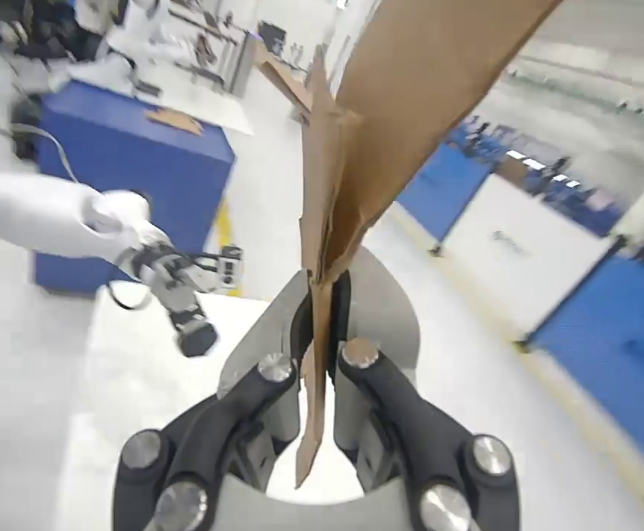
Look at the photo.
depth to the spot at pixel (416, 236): 4598 mm
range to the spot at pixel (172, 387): 641 mm
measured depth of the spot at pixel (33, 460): 1060 mm
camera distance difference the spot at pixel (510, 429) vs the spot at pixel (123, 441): 1690 mm
